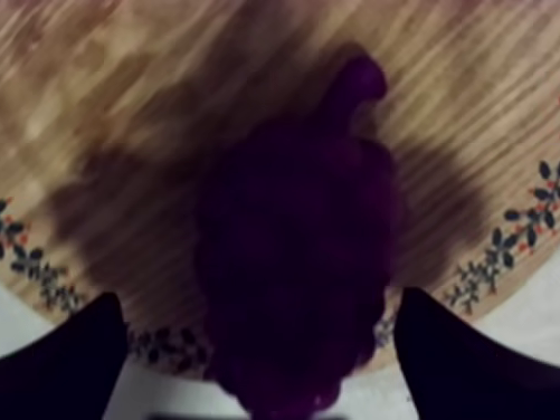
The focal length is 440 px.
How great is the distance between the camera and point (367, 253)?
10.5cm

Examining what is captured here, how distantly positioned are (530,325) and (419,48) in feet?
0.460

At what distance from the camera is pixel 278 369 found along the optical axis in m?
0.115

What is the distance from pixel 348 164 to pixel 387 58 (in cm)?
5.4

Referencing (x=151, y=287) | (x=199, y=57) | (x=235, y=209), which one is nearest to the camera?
(x=235, y=209)

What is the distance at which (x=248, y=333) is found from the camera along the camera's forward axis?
113mm

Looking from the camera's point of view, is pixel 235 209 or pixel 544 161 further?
pixel 544 161

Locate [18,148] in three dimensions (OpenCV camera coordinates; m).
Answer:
(-0.098, -0.023, 0.141)

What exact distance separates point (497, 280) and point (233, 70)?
0.128 m

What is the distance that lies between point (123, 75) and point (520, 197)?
0.494ft

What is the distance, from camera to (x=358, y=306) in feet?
0.362

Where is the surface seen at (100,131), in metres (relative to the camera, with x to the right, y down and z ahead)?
(-0.063, -0.028, 0.142)

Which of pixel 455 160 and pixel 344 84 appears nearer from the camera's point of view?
pixel 344 84

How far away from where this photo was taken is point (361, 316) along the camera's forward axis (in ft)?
0.369

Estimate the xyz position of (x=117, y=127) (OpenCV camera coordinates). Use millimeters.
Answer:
(-56, -29, 142)

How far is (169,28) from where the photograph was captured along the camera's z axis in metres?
0.132

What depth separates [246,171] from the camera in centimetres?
10.5

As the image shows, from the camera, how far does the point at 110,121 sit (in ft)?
0.464

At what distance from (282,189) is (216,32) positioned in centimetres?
6.5

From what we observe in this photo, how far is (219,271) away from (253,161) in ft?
0.099

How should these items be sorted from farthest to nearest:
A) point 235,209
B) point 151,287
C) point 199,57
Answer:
point 151,287, point 199,57, point 235,209

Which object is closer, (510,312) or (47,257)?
(47,257)

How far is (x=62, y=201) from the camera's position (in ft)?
0.487
